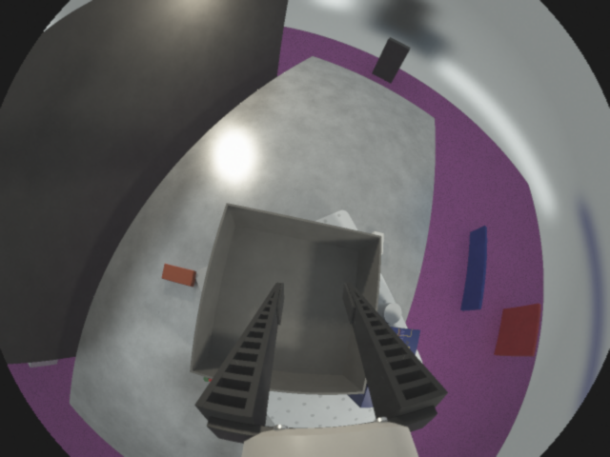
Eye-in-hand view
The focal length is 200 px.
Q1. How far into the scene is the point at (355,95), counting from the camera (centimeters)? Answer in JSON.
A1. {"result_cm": 57}

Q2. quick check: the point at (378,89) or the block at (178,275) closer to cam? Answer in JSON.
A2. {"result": "block at (178,275)"}

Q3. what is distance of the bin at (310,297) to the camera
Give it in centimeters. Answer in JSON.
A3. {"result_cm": 32}

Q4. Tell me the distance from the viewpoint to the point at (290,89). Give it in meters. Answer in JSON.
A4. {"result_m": 0.52}

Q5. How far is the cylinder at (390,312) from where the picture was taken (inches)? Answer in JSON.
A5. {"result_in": 12}

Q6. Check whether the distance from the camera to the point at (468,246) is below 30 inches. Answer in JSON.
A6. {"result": false}

